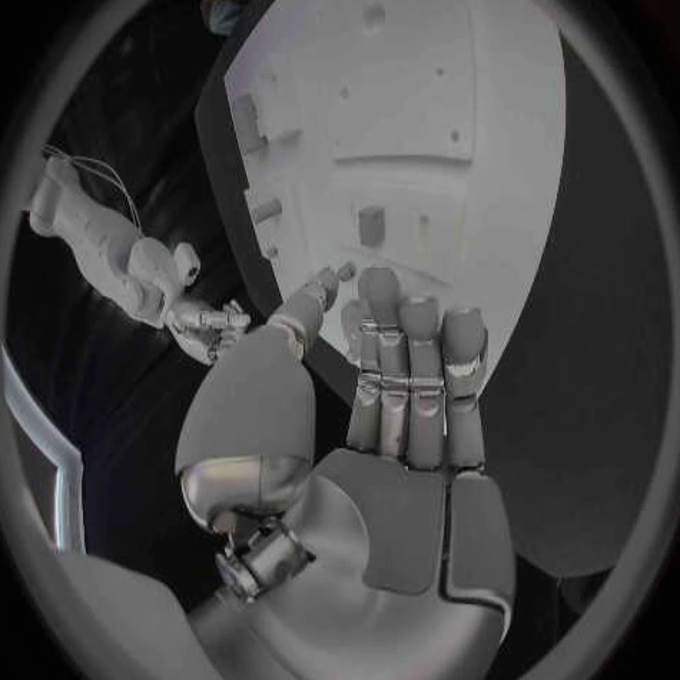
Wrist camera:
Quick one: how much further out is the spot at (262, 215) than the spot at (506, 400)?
2.4 in
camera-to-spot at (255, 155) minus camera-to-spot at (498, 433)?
2.1 in
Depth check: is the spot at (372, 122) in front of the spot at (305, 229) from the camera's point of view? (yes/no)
Yes
